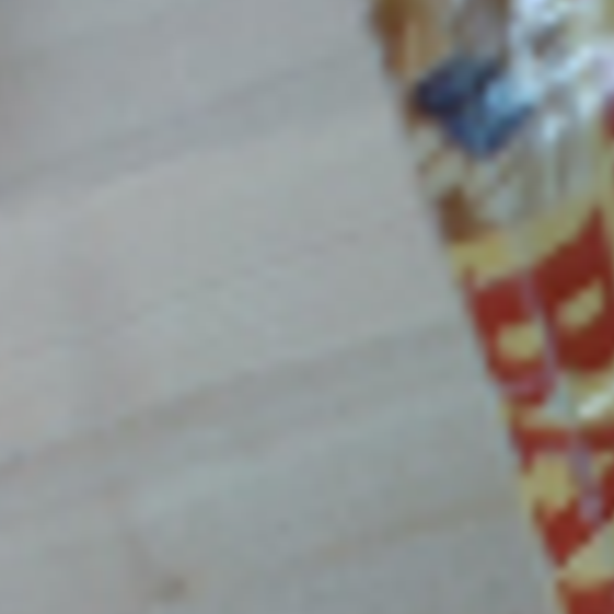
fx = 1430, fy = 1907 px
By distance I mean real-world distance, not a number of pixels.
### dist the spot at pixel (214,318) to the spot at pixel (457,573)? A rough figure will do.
roughly 7 centimetres

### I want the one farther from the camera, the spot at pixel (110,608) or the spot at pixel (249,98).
the spot at pixel (110,608)

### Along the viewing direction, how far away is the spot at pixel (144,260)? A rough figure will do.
roughly 27 centimetres

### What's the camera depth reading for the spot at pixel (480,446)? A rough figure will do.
roughly 28 centimetres

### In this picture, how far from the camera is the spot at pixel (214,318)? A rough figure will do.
roughly 28 centimetres

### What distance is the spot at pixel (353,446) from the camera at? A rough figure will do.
roughly 29 centimetres

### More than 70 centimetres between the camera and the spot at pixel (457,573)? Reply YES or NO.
NO

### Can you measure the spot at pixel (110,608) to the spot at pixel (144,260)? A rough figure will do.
roughly 6 centimetres

